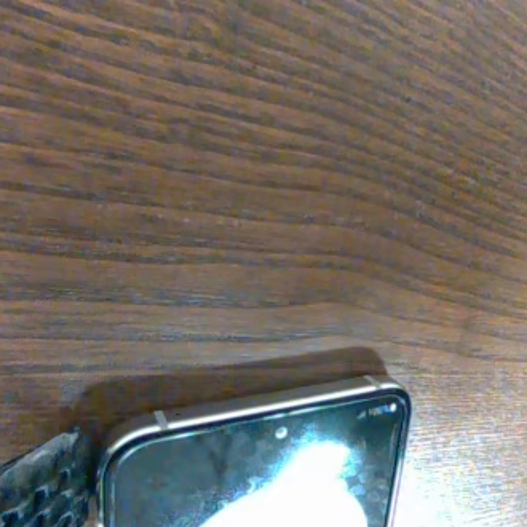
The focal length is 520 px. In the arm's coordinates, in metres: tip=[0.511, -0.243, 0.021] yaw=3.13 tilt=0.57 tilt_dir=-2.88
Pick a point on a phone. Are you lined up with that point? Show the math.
Phone: at (249, 479)
Spot straight below the gripper: (288, 421)
Gap right in the image ≈ -0.009 m
Gap up in the image ≈ -0.011 m
Image right, in the arm's axes = (cos(yaw), sin(yaw)) = (cos(3.13), sin(3.13)) = (-1.000, 0.012)
Image up, in the arm's axes = (-sin(yaw), cos(yaw)) = (-0.012, -1.000)
Move = gap right × image right + gap up × image up = -0.009 × (-1.000, 0.012) + (-0.011) × (-0.012, -1.000) = (0.009, 0.011) m
Target = tip + move = (0.511, -0.243) + (0.009, 0.011) = (0.520, -0.232) m
Distance to move = √(0.009² + 0.011²) = 0.014 m
Lined up (within 0.02 m)? 0.014 < 0.02, so yes
